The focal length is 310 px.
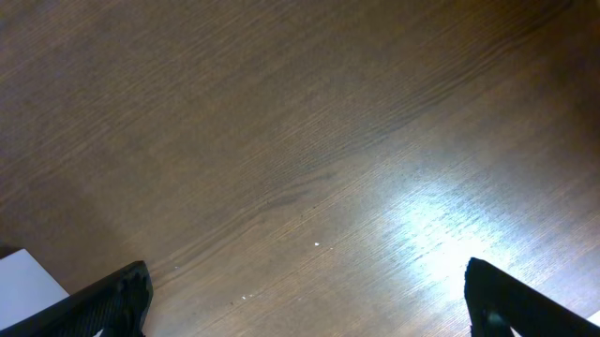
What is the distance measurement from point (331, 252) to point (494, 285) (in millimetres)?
294

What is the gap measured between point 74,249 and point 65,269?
0.083 ft

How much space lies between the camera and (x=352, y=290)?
0.372 metres

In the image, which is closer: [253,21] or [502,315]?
[502,315]

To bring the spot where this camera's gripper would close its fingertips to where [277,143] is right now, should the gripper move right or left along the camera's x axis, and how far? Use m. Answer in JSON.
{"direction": "left", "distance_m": 0.022}

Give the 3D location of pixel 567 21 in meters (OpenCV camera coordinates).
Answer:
(0.317, -0.171, 0.354)

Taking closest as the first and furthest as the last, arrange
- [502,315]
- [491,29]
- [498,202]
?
[502,315] < [491,29] < [498,202]

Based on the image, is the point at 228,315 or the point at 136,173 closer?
the point at 136,173

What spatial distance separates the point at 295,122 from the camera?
339 mm

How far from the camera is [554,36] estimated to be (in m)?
0.354

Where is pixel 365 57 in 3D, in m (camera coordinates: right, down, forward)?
(0.076, -0.122, 0.337)

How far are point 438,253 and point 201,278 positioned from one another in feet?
0.947

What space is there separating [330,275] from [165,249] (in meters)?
0.195

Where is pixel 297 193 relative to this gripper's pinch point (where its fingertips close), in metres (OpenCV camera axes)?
(0.001, -0.005, 0.255)

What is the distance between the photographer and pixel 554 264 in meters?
0.394

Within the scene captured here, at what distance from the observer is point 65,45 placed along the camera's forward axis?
308mm

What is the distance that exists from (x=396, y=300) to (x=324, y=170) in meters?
0.189

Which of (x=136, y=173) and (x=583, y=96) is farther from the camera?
(x=583, y=96)

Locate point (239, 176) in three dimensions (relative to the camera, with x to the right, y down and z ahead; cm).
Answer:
(-6.5, 1.0, 34.1)

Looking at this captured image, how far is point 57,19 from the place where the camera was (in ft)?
0.998

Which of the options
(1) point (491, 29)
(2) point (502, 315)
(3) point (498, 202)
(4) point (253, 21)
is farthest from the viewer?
(3) point (498, 202)

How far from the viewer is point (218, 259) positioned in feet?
1.152

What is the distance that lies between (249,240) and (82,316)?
29.5 centimetres

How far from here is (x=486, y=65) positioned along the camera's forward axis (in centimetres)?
35.1

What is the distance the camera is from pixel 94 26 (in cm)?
30.8

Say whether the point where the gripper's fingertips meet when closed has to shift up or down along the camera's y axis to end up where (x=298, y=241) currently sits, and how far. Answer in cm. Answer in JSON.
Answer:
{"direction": "down", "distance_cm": 5.3}

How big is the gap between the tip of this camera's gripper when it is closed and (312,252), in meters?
0.275
